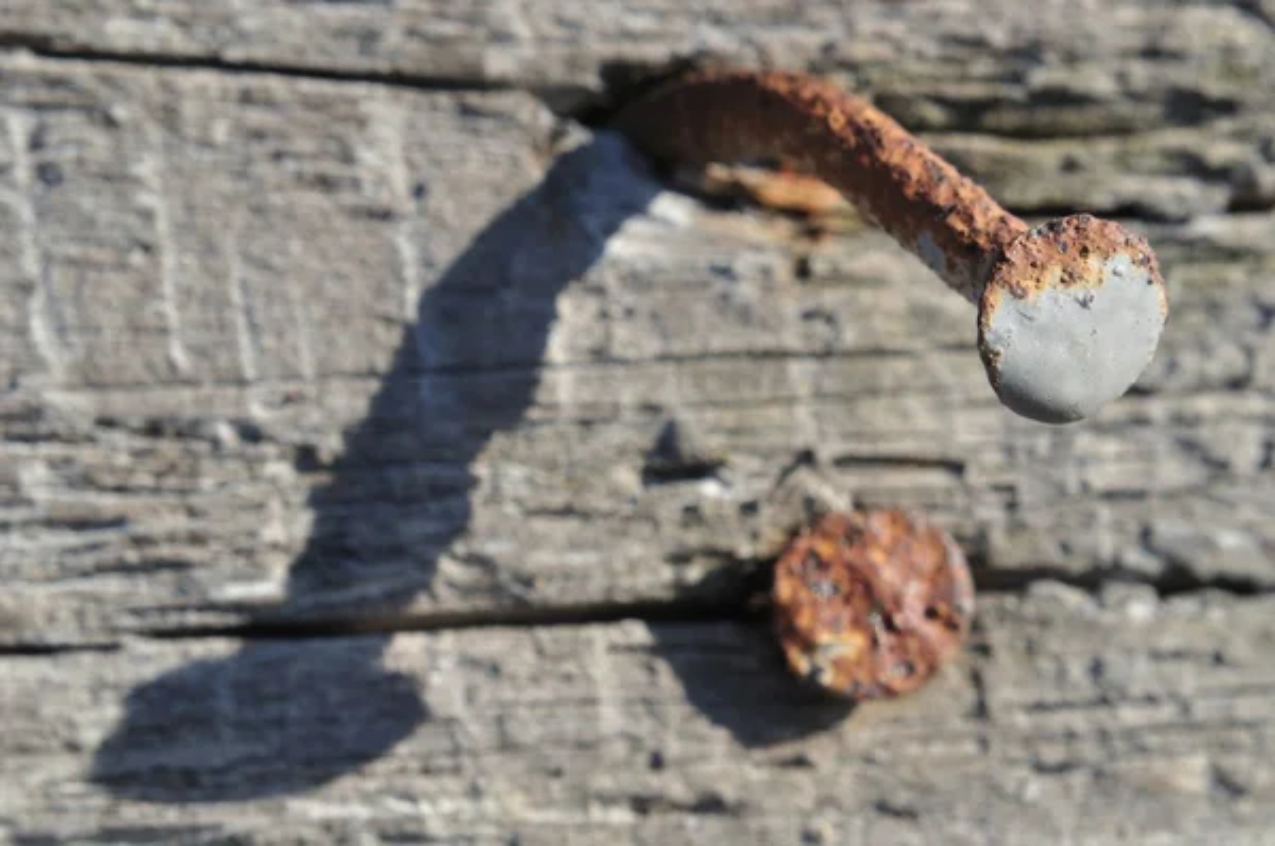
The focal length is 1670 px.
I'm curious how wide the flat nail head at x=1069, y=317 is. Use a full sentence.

Edge to edge, the flat nail head at x=1069, y=317 spans 1.0 cm.

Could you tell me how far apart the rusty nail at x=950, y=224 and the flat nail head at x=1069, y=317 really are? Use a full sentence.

As the crow flies, the rusty nail at x=950, y=224 to the flat nail head at x=1069, y=317 is 0.9 cm.

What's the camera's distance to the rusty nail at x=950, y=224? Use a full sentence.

The estimated depth of the rusty nail at x=950, y=224 from the camera is 8.5 cm.

